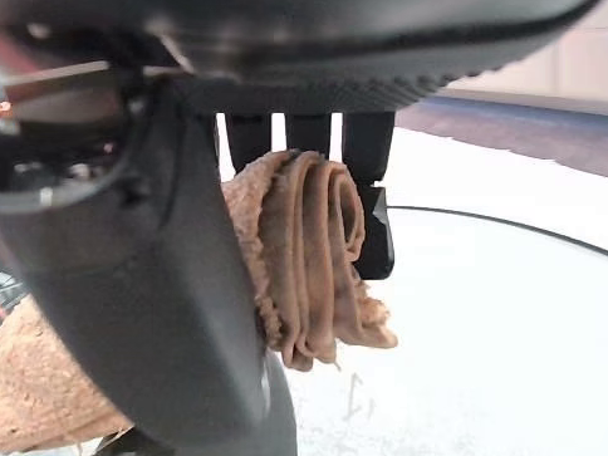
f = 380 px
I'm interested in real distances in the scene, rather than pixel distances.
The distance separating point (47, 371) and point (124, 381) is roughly 7 centimetres.
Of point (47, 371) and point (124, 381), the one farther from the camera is point (47, 371).
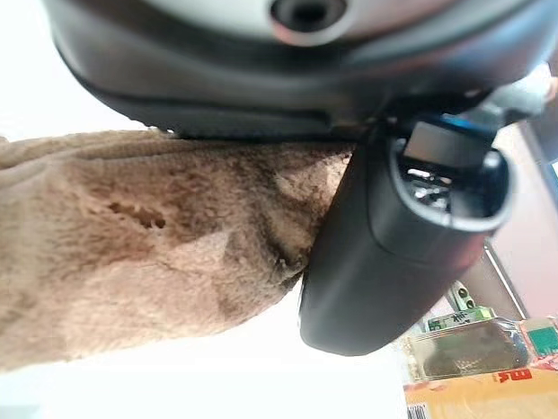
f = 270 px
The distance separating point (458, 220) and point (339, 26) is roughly 4 centimetres.
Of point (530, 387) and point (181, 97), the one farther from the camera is point (530, 387).
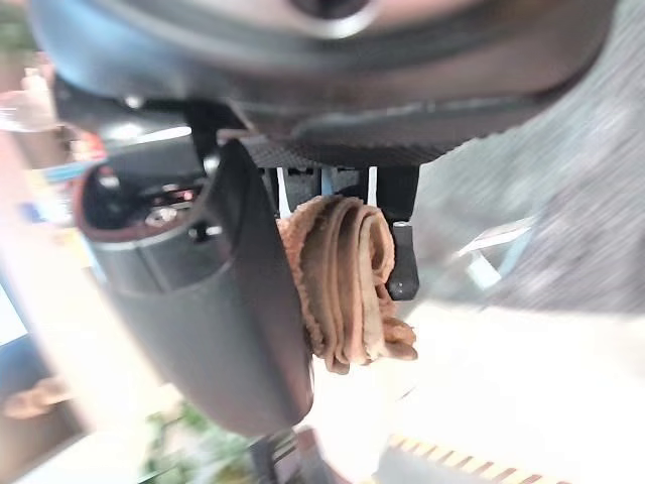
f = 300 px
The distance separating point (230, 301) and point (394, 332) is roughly 7 centimetres.
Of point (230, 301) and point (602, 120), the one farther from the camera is point (602, 120).
